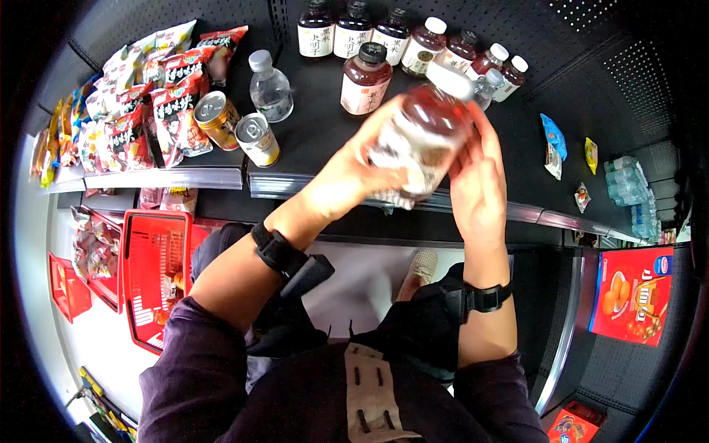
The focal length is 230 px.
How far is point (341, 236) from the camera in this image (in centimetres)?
72.6

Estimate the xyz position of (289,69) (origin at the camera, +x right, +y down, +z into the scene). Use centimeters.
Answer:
(-15.4, -33.2, 37.9)

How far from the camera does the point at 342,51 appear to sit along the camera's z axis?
0.361m

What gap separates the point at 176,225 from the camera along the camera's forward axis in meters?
0.692

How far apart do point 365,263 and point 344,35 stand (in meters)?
0.667

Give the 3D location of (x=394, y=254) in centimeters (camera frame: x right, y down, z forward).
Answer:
(11.1, 9.6, 79.4)

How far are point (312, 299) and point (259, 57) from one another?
68.6cm

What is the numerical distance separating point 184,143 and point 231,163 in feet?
0.351

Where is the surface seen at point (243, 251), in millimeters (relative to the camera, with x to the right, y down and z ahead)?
(-137, 27, 235)

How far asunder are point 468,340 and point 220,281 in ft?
1.132

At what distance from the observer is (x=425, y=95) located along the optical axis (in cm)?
17.9

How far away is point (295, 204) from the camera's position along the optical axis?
0.788 ft

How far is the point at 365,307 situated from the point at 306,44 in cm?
80.5

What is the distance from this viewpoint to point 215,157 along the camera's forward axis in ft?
1.161

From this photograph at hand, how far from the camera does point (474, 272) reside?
0.889 ft

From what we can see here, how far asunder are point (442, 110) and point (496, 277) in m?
0.213

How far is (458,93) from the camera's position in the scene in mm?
162

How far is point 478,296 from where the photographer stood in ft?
0.877
